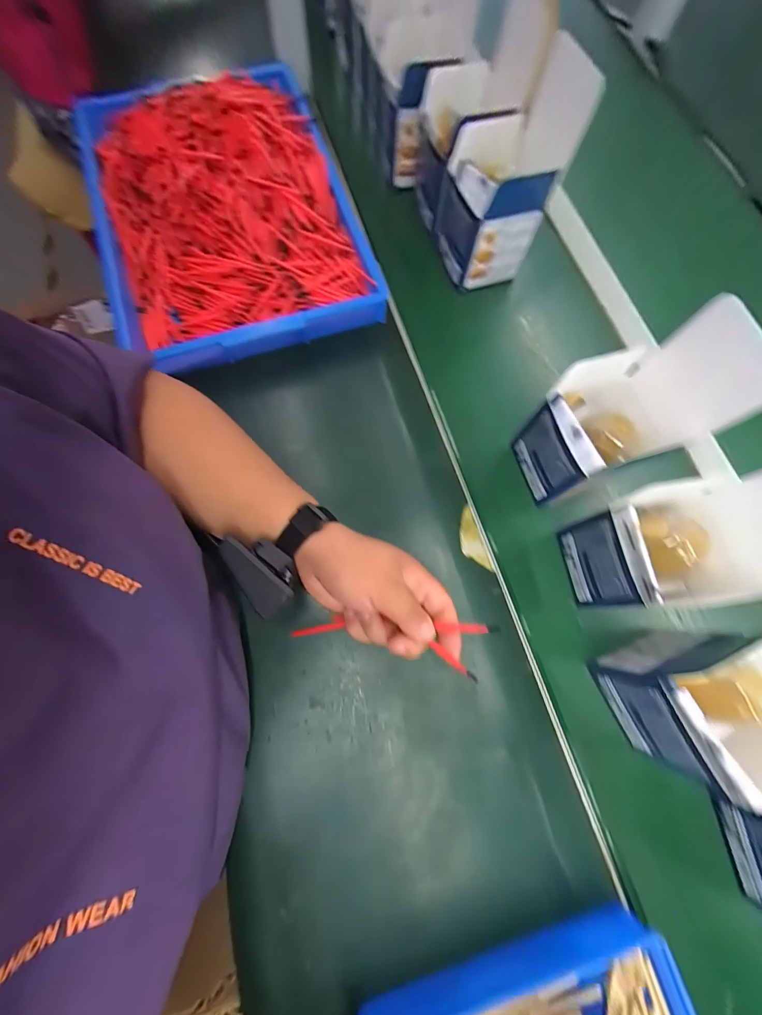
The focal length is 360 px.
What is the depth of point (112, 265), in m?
0.397
